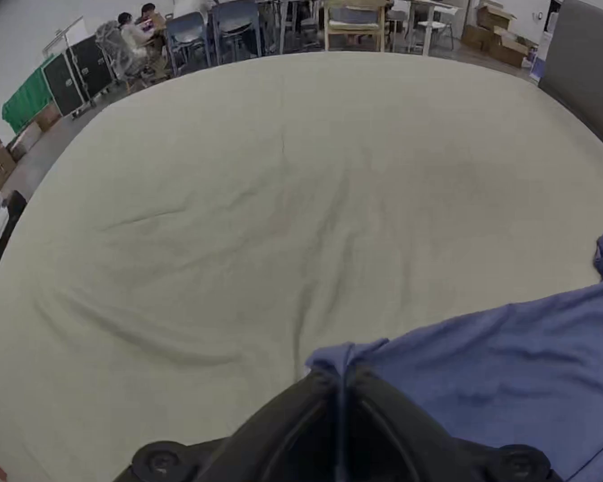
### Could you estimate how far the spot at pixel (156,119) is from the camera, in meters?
about 0.586 meters

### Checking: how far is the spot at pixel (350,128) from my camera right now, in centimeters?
about 41.2 centimeters

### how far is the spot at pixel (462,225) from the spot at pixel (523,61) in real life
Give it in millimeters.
about 5868 millimeters

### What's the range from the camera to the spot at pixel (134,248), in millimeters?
about 309 millimeters

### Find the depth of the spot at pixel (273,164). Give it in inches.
about 14.5 inches

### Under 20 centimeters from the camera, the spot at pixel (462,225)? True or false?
false

